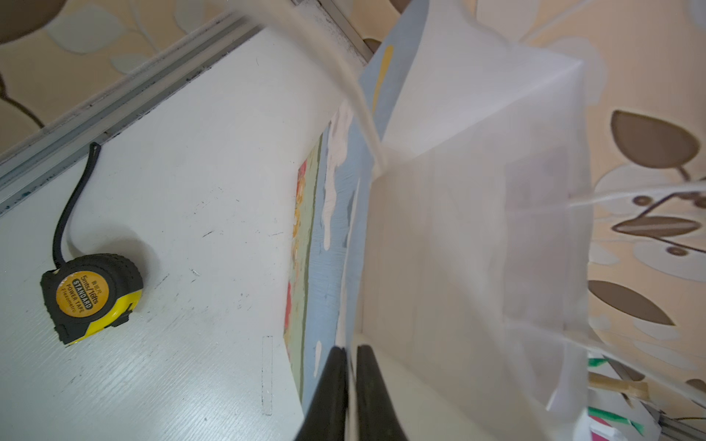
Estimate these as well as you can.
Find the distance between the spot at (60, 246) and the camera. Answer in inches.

10.2 in

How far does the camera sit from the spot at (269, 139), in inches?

13.4 in

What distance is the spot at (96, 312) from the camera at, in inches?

9.4 in

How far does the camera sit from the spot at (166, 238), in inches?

11.5 in

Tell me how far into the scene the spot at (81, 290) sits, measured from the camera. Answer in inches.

9.3 in

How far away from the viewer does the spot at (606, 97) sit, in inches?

10.4 in

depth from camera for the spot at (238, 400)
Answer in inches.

11.8 in

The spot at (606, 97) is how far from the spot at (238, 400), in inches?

20.9 in

